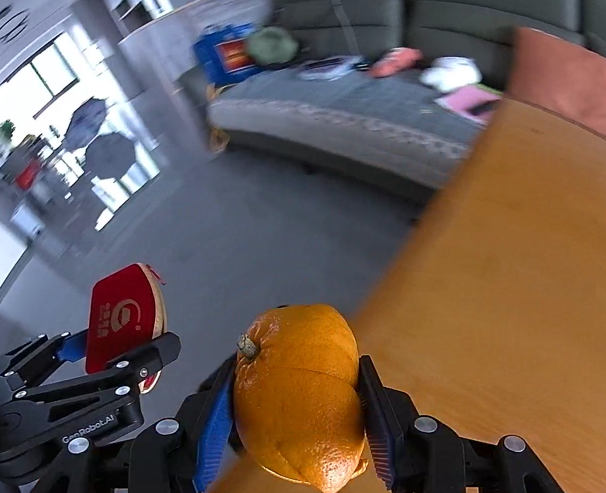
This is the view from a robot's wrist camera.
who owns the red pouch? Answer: Can't tell from the photo.
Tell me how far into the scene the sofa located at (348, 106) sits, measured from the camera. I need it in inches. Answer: The sofa located at (348, 106) lies at roughly 37 in from the camera.
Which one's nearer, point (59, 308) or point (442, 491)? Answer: Comparing point (59, 308) and point (442, 491), the smaller distance from the camera belongs to point (442, 491).
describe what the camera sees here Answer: Two black gripper jaws hold an orange fruit and a small red pouch beside a wooden surface, with a grey sofa holding assorted items and a bright window area behind.
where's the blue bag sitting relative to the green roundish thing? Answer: The blue bag is right next to the green roundish thing, at the left end of the sofa.
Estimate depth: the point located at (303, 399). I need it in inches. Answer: The camera's distance to the point located at (303, 399) comes out to 3 in.
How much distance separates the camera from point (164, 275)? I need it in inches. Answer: Seen from the camera, point (164, 275) lies at a depth of 51 in.
